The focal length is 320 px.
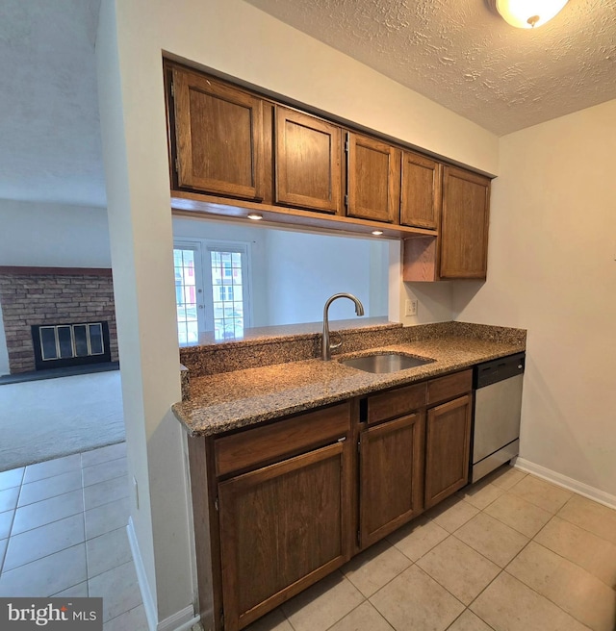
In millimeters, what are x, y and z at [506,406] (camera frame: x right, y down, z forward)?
(1366, 625, 2182)

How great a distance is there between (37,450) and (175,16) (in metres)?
3.32

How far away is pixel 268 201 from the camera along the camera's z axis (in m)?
1.39

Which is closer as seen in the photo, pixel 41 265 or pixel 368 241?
pixel 368 241

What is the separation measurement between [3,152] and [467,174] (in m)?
4.01

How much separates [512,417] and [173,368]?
228 centimetres

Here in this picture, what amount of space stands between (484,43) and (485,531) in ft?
7.95

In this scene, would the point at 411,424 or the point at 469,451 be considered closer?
the point at 411,424

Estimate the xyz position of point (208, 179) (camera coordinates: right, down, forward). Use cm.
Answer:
(-39, -53, 123)

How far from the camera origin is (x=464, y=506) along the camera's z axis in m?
1.95

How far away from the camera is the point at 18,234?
15.6 feet

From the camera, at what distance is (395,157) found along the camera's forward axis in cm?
179

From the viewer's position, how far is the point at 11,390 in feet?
13.8

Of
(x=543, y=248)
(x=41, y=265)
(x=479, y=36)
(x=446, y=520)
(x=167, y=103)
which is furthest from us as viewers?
(x=41, y=265)

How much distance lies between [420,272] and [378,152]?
0.86 metres

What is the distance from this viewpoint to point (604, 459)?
1.97m

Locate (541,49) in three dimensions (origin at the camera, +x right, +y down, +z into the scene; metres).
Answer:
(1.05, -1.20, 1.43)

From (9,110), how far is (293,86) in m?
2.15

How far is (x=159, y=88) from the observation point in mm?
1098

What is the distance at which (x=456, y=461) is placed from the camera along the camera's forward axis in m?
1.90

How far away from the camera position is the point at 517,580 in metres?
1.45

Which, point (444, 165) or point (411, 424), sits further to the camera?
point (444, 165)

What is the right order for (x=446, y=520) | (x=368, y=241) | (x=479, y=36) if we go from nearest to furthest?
(x=479, y=36), (x=446, y=520), (x=368, y=241)
